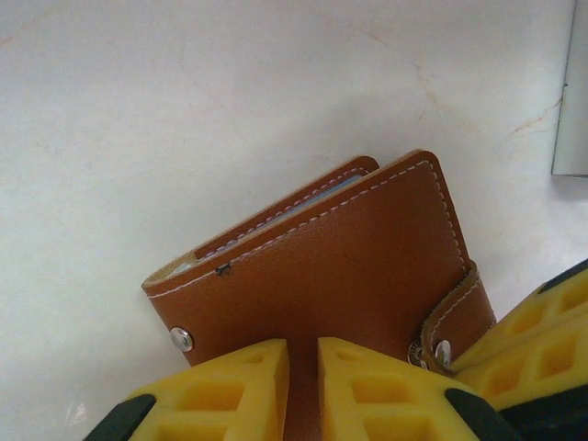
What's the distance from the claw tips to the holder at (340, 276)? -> 1 inch
